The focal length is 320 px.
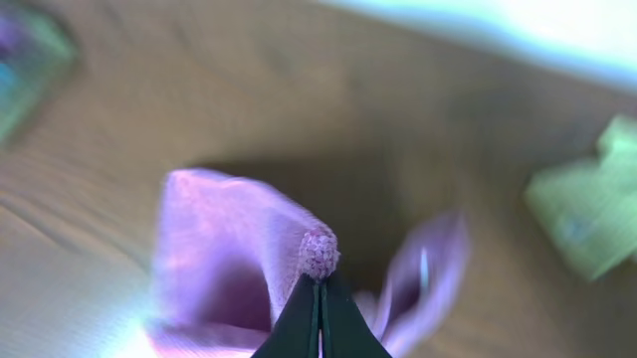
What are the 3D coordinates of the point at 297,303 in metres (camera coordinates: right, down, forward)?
(-0.004, 0.028, 0.072)

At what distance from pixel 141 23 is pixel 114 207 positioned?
0.197m

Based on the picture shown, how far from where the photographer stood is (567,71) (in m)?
0.356

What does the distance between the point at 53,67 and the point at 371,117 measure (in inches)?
12.98

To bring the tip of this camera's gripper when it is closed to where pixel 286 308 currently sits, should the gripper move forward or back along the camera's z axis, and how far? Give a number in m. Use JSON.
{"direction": "back", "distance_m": 0.024}

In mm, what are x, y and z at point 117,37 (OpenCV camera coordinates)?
(-208, -148, 337)

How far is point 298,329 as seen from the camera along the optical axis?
0.062 m

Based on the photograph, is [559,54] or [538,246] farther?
[559,54]

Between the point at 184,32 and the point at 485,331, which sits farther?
the point at 184,32

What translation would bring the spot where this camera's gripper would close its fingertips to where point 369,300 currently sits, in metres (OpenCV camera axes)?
(0.050, 0.078, 0.201)

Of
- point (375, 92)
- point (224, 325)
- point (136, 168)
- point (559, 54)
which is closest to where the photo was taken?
point (224, 325)

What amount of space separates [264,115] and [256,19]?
0.113 metres

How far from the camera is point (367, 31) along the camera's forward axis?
35.4 centimetres

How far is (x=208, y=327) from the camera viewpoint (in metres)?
0.283

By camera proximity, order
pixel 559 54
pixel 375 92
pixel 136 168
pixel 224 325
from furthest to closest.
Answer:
1. pixel 559 54
2. pixel 375 92
3. pixel 136 168
4. pixel 224 325

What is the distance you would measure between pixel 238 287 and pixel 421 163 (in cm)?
21.3

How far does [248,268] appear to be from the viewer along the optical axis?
0.965ft

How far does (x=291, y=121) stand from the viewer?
32.7 cm

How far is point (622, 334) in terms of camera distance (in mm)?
302

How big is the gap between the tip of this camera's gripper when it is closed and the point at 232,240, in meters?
0.218

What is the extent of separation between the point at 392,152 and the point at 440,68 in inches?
4.42

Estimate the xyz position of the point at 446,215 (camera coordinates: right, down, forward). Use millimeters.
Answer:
(128, 37, 316)

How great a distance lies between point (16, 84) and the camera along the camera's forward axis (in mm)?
308

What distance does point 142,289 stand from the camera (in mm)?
287

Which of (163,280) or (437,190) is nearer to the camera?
(163,280)

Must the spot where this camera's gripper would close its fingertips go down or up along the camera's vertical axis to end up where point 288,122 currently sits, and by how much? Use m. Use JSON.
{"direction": "up", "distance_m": 0.090}

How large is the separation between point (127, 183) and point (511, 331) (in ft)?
1.266
